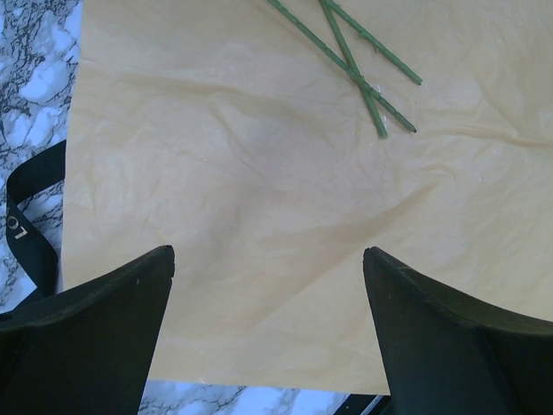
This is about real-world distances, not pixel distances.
Checking: how far is the point at (272, 251) from the point at (456, 107)? Tell me briefly.
About 7.8 inches, straight-line.
Distance of the point at (6, 99) from the lens? Tell me briefly.
Roughly 10.2 inches.
Along the camera's viewing axis, how much farther is the point at (456, 107) than the point at (19, 371)? Tell me briefly.
8.9 inches more distance.
